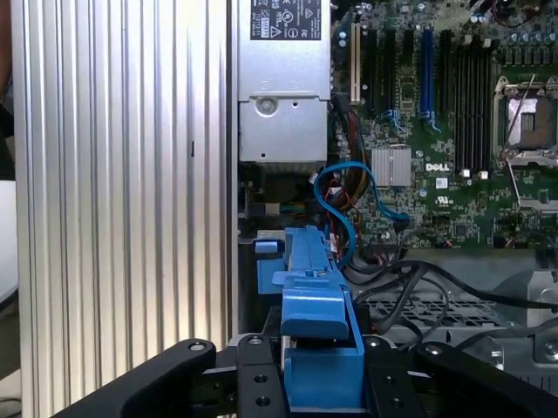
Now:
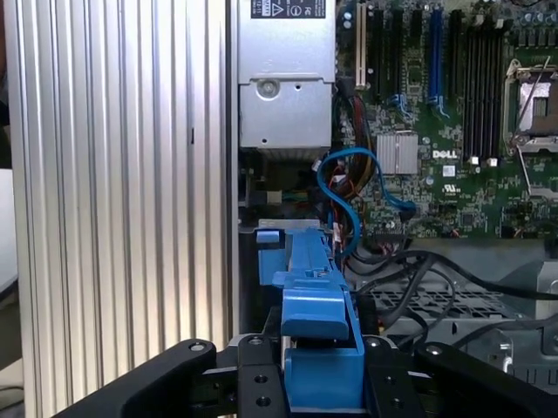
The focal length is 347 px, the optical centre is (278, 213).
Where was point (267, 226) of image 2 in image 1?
[265, 237]
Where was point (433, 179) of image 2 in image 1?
[427, 191]
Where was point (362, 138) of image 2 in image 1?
[357, 151]
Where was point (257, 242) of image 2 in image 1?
[256, 252]
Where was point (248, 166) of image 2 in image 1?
[248, 179]
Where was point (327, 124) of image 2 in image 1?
[323, 140]
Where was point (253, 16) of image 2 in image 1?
[252, 37]
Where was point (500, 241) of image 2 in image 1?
[492, 251]
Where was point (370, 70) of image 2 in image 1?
[365, 87]
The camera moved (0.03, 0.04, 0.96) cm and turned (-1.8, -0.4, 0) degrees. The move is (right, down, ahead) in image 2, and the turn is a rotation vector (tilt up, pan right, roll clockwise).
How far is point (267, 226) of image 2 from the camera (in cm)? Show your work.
Same point in image 1: (265, 237)
Lens distortion: small
With the camera's turn undone = (265, 237) rotated by (1.8, 0.4, 0) degrees = (267, 226)
Shift in x = 267 − 267 = 0 px, too small to triangulate
Depth by eye ≈ 24.9 cm
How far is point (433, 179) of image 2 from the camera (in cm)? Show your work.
Same point in image 1: (427, 191)
Lens distortion: small
With the camera's turn undone = (427, 191) rotated by (1.8, 0.4, 0) degrees = (430, 180)
Shift in x = 430 − 433 = -3 px, too small to triangulate
Depth by eye ≈ 37.9 cm
